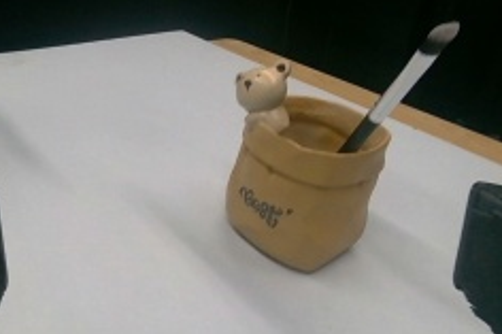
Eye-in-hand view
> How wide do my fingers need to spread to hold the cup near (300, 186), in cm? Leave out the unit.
7.4
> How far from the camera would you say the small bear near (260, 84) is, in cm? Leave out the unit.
24.2
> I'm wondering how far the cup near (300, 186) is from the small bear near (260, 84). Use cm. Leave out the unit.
5.7
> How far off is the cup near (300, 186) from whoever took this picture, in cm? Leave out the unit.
23.5
